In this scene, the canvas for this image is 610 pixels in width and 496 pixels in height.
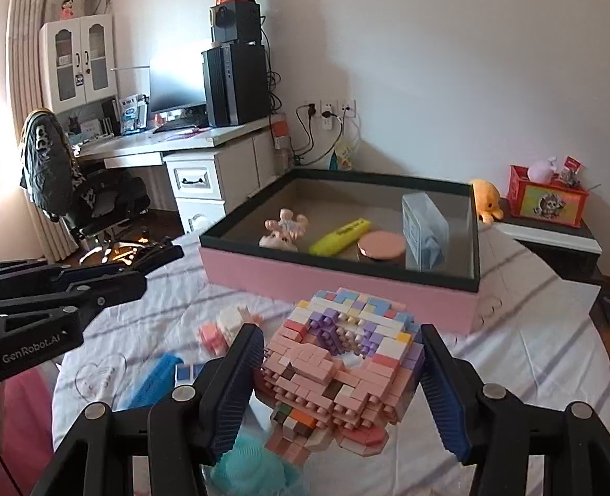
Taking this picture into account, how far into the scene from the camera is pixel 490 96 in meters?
1.079

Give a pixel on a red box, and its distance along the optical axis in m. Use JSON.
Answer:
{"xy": [547, 196], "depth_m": 0.977}

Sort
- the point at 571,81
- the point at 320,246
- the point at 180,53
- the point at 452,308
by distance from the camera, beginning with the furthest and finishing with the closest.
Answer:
the point at 180,53 > the point at 571,81 > the point at 320,246 > the point at 452,308

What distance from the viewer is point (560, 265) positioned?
92.7 centimetres

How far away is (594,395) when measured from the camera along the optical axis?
155 mm

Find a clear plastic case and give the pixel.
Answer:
[425,230]

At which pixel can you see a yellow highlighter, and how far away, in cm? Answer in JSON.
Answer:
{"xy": [339, 235], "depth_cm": 38.5}

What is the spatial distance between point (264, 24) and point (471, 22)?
0.981m

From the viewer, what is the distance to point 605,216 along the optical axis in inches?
40.19

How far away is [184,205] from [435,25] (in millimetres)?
1345

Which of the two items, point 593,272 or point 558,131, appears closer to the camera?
point 593,272

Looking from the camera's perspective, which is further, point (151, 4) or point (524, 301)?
point (151, 4)

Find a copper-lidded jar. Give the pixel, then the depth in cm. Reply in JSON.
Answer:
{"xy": [381, 246], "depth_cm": 28.5}

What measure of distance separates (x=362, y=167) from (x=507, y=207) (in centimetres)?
70.3

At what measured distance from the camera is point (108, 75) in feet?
6.084

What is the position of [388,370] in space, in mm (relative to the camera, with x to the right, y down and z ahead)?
(23, 34, 82)

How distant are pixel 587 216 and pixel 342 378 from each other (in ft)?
5.446

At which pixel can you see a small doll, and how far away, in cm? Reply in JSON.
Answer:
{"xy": [284, 227], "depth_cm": 36.5}

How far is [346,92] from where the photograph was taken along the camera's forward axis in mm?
1348

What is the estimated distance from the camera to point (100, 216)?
1559 millimetres

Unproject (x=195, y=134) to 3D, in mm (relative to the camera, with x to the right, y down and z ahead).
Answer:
(-474, -478, 1254)

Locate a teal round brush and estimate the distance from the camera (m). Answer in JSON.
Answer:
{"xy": [256, 477], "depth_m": 0.144}

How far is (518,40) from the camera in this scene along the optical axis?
35.35 inches
